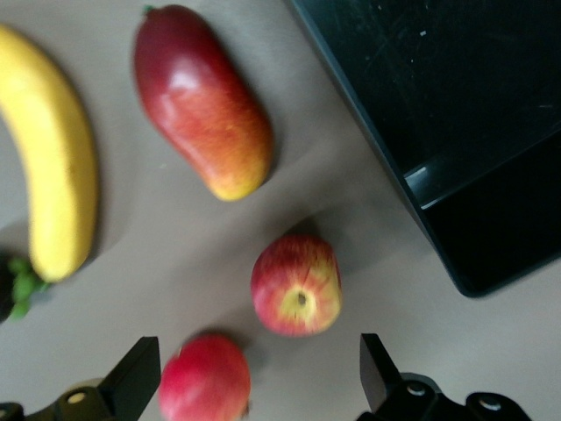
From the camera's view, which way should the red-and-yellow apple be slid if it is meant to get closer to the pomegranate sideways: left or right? left
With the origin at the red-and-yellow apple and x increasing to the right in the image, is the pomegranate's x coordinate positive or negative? negative
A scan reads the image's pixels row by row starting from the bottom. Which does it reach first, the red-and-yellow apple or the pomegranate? the pomegranate
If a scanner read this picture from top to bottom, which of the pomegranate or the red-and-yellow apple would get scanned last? the pomegranate
